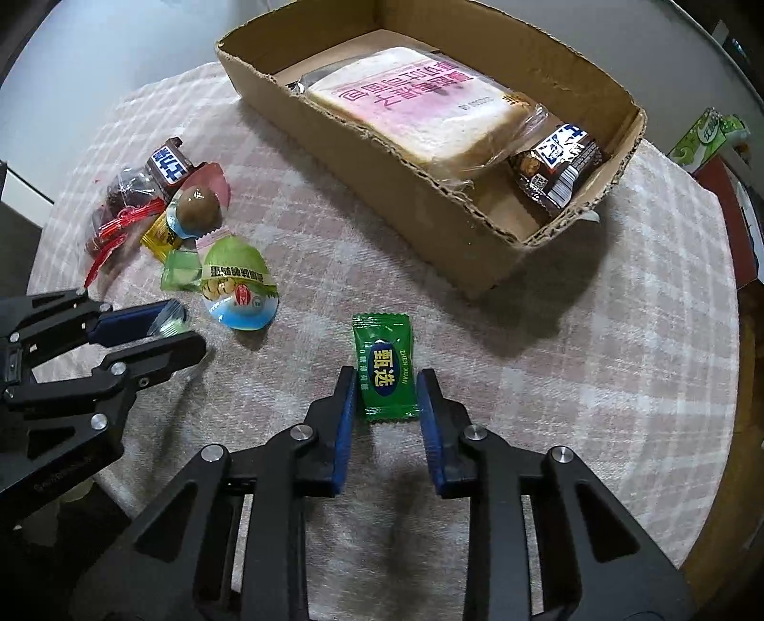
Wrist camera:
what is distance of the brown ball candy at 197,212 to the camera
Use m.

0.136 m

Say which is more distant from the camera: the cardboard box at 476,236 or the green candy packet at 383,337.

The green candy packet

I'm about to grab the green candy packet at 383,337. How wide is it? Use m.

0.022 m

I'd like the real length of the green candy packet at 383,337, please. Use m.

0.045 m

